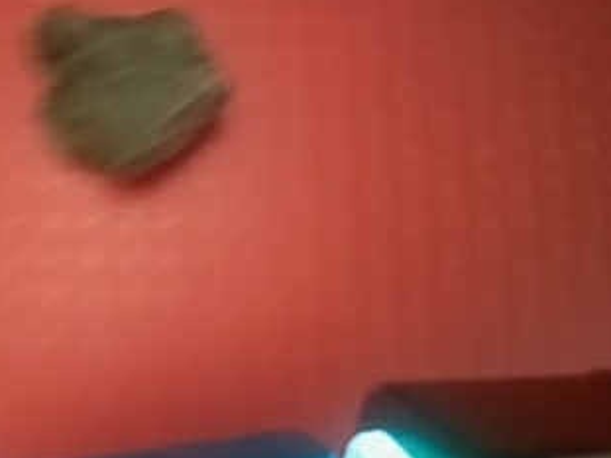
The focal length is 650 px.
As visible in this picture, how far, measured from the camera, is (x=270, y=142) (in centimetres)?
14.4

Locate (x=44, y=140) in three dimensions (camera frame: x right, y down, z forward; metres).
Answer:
(-0.055, -0.019, 0.133)

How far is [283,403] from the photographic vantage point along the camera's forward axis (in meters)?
0.137

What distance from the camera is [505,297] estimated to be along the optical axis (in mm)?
151

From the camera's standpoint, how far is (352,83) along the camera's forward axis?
151 mm

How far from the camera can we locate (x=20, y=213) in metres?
0.130

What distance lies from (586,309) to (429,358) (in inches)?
1.51

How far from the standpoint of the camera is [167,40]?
0.449 ft

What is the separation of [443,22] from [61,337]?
4.38 inches

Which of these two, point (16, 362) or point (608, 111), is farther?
point (608, 111)

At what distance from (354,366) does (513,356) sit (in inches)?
1.40

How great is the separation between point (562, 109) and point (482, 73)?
0.81 inches

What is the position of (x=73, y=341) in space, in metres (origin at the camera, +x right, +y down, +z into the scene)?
(-0.047, 0.023, 0.129)

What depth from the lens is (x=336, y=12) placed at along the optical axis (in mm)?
152

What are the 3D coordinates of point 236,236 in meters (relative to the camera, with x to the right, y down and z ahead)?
(-0.014, 0.002, 0.140)

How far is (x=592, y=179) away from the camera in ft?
0.526

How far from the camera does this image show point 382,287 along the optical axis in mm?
146

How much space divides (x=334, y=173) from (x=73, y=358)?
0.227ft
